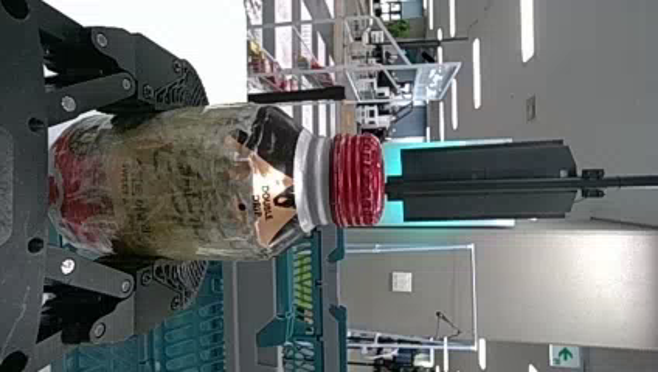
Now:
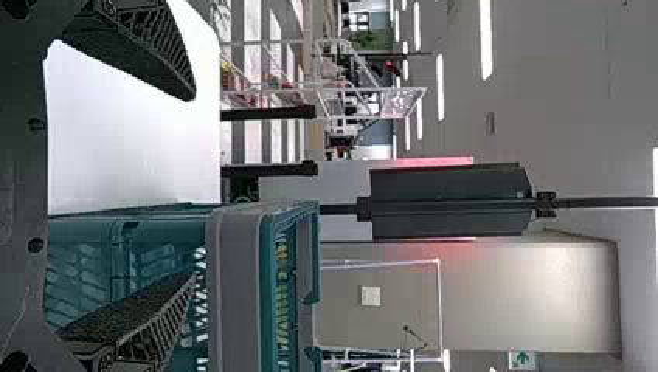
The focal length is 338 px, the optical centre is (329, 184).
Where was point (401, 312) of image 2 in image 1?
[433, 298]
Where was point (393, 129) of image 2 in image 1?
[427, 119]
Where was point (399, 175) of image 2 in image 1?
[432, 154]
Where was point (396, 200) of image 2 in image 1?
[428, 179]
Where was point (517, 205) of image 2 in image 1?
[560, 184]
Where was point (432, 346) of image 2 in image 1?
[466, 334]
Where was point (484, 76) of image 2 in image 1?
[525, 58]
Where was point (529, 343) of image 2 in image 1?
[574, 336]
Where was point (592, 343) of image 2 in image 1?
[646, 339]
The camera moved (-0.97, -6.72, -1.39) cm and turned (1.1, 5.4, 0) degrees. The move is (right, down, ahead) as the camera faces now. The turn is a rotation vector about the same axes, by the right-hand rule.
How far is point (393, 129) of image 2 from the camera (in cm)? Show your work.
In image 1: (427, 119)
Lens distortion: small
Without the rotation = (427, 119) rotated by (-1.1, -5.4, 0) degrees = (393, 127)
Shift in y = 127 - 129 = -2 px, too small to triangulate
Depth ≈ 713.4 cm
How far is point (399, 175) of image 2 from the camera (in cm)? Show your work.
In image 1: (432, 154)
Lens distortion: small
Without the rotation = (432, 154) rotated by (-1.1, -5.4, 0) degrees = (398, 161)
Shift in y = 161 - 175 = -14 px
Pixels from centre = 161 - 184 = -23 px
Depth = (focal length · move down - pixels from centre · move ahead) / shift = (338 · (-6.72) - (-23) · (-1.39)) / (-14) = (-2271.36 - 31.97) / (-14) = -2303.33 / (-14) = 164.5 cm
